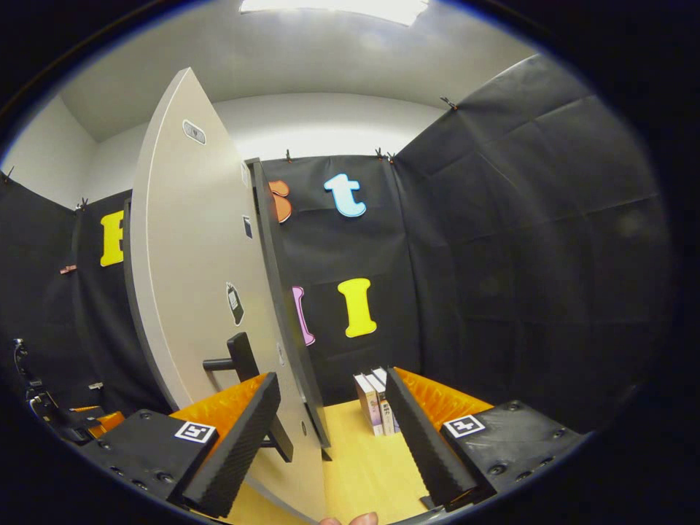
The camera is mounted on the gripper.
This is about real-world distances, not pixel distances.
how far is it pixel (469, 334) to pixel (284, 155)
It comes to 125.6cm.
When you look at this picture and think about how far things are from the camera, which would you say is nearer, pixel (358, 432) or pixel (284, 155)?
pixel (358, 432)
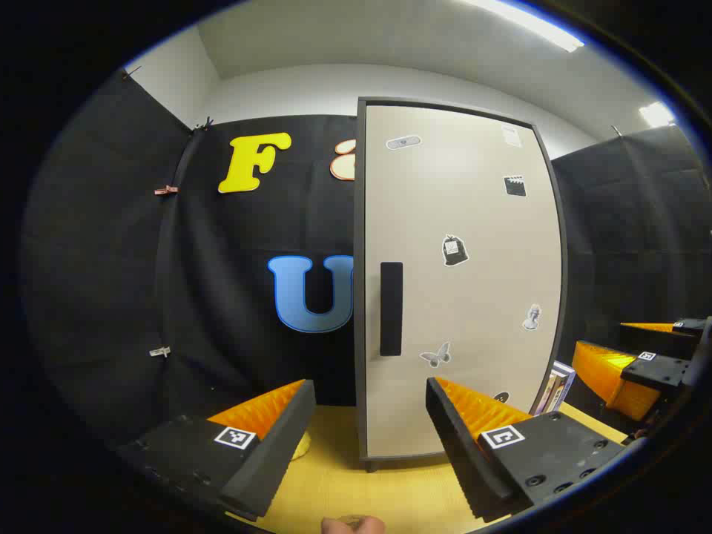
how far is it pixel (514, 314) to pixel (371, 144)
It comes to 40.6cm.
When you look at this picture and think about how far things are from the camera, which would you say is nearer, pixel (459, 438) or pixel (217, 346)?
pixel (459, 438)
